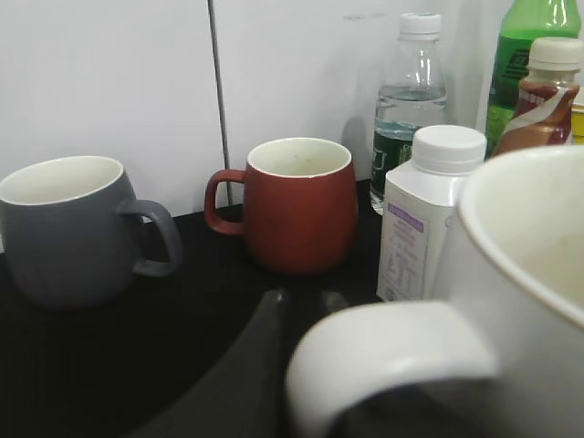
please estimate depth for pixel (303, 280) About 12.8 in from the camera.
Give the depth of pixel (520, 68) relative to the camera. About 14.9 in from the camera.
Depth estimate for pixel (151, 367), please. Estimated at 10.1 in.
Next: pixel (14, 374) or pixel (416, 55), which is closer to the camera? Pixel (14, 374) is nearer.
